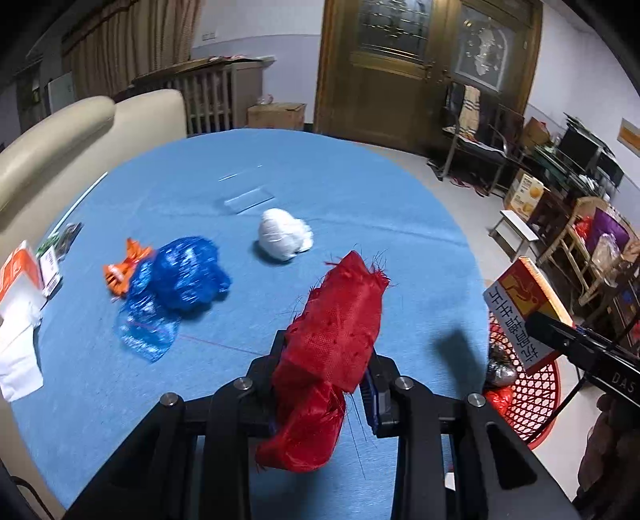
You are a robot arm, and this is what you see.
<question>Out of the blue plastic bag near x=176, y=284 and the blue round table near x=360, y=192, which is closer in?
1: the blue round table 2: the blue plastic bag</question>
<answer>2</answer>
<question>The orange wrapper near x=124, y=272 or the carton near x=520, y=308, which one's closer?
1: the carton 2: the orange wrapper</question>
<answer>1</answer>
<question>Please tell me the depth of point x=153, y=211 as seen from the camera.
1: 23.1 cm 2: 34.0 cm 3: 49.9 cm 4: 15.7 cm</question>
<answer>2</answer>
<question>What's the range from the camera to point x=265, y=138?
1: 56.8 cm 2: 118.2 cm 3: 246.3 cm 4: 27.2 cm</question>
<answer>1</answer>
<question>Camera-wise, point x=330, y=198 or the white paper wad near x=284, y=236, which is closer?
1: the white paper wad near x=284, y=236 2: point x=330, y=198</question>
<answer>1</answer>
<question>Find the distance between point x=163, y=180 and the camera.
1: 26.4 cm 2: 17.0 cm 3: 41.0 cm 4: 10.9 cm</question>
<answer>3</answer>
